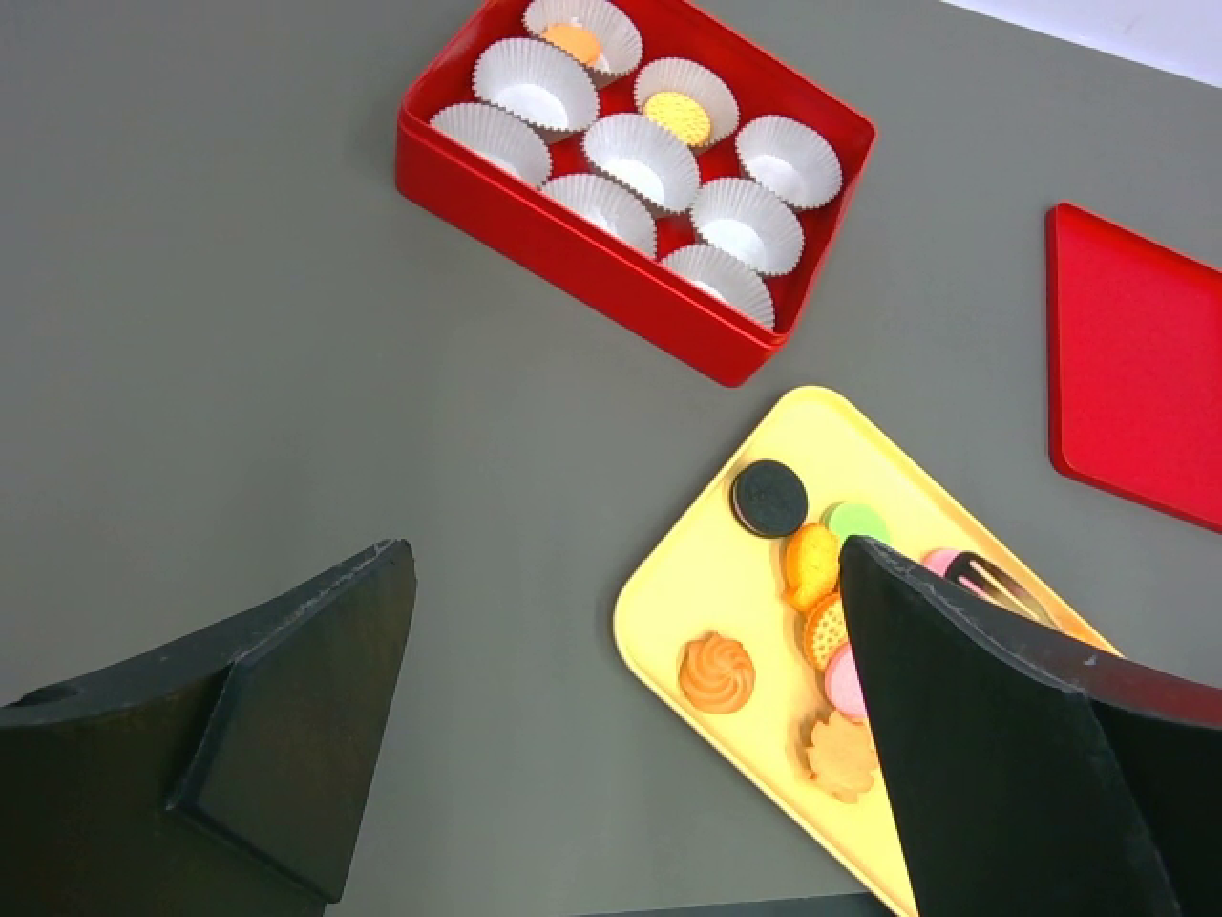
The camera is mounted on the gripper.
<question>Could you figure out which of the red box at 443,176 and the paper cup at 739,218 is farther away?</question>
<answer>That would be the paper cup.</answer>
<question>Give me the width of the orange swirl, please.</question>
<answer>Around 1.5 inches, I'd say.</answer>
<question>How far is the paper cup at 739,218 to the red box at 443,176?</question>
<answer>They're about 7.6 inches apart.</answer>
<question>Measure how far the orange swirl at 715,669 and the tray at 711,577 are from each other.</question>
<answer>They're about 2.0 inches apart.</answer>
